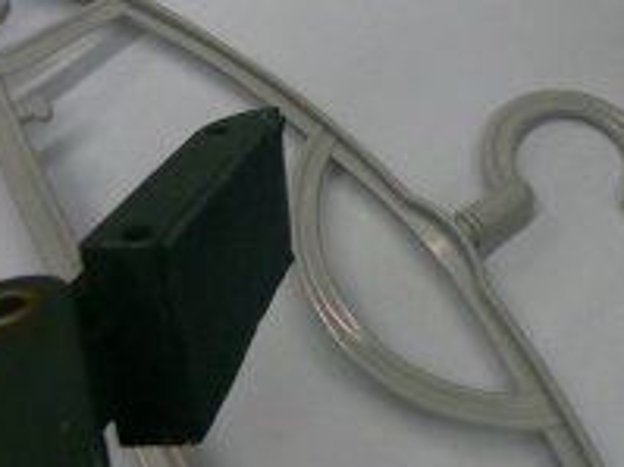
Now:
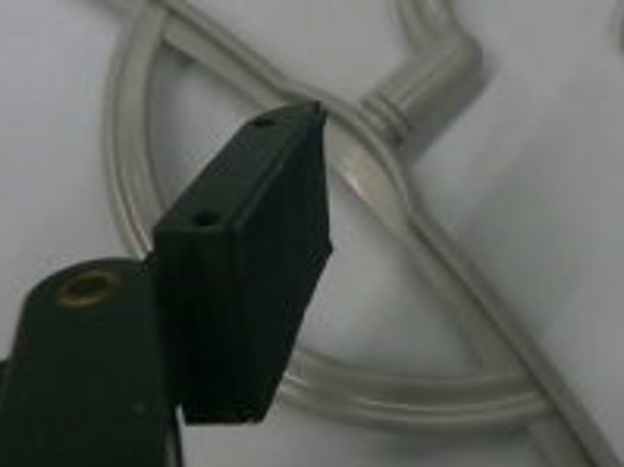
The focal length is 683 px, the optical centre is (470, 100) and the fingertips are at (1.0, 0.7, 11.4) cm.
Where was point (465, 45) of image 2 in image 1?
[524, 190]
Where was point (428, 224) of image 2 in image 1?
[494, 297]
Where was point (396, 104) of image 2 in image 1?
[479, 219]
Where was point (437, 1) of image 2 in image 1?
[507, 159]
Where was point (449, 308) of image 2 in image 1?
[501, 353]
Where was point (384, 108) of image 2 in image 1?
[471, 220]
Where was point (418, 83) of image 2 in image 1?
[493, 208]
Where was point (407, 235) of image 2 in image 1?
[478, 302]
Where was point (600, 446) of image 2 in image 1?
[592, 453]
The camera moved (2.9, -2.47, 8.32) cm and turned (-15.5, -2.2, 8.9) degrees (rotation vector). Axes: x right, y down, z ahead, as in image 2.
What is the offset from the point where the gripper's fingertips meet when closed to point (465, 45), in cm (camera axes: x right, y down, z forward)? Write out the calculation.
In image 1: (524, 190)
Lens distortion: small
Without the rotation = (524, 190) rotated by (15.5, 2.2, -8.9) degrees = (550, -7)
Disparity in x = 550 - 465 = 85 px
Pixels from centre = 550 - 470 = 80 px
Depth = (focal length * move right - pixels from centre * move ahead) / disparity = (683 * 2.9 - 80 * 8.32) / 85 = (1980.7 - 665.6) / 85 = 1315.1 / 85 = 15.5 cm
Right of the camera = (x - centre x) * depth / focal length = (465 - 470) * 15.5 / 683 = -0.1 cm
Down from the camera = (y - centre y) * depth / focal length = (45 - 100) * 15.5 / 683 = -1.2 cm
Offset = (right, down, depth) - fingertips = (-0.1, -1.2, 15.5) - (1.0, 0.7, 11.4) = (-1.1, -1.9, 4.1) cm
Would the fingertips close on that exact spot? no
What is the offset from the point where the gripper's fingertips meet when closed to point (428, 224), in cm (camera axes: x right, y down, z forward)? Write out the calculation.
In image 1: (494, 297)
Lens distortion: small
Without the rotation = (494, 297) rotated by (15.5, 2.2, -8.9) degrees = (534, 100)
Disparity in y = 100 - 224 = -124 px
Pixels from centre = 100 - 100 = 0 px
Depth = (focal length * move down - pixels from centre * move ahead) / disparity = (683 * (-2.47) - 0 * 8.32) / (-124) = (-1687.01 - 0) / (-124) = -1687.01 / (-124) = 13.6 cm
Right of the camera = (x - centre x) * depth / focal length = (428 - 470) * 13.6 / 683 = -0.8 cm
Down from the camera = (y - centre y) * depth / focal length = (224 - 100) * 13.6 / 683 = 2.5 cm
Offset = (right, down, depth) - fingertips = (-0.8, 2.5, 13.6) - (1.0, 0.7, 11.4) = (-1.8, 1.8, 2.2) cm
Would the fingertips close on that exact spot? no
